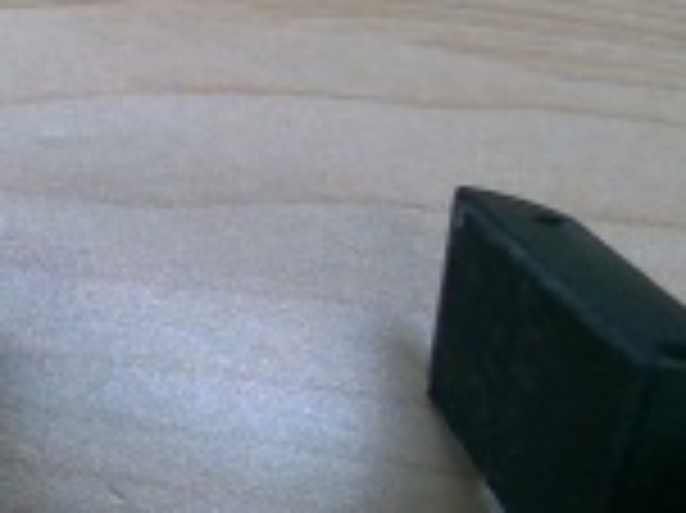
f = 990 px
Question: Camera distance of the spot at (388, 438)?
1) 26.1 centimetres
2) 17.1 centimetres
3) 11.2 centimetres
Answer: 3) 11.2 centimetres

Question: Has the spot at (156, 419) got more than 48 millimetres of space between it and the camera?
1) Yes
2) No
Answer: 1) Yes

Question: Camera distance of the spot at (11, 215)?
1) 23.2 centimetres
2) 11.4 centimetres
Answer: 2) 11.4 centimetres

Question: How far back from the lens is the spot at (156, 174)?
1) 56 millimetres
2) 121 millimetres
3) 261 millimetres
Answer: 2) 121 millimetres

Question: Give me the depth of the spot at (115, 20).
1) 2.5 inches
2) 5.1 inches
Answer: 2) 5.1 inches

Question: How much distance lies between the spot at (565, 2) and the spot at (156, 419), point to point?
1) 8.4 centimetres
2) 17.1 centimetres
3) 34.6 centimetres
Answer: 1) 8.4 centimetres

